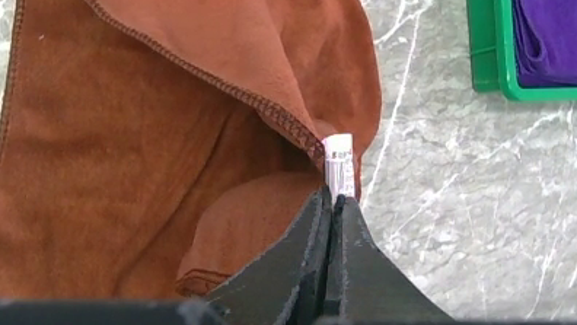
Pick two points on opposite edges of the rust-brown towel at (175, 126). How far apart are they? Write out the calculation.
Actual size ≈ 25.2 cm
Endpoints: (3, 110), (368, 145)
Size in pixels = √((368 - 3)² + (145 - 110)²) = 367 px
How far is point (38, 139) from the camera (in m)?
0.36
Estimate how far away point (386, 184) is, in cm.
49.5
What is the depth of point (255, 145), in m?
0.42
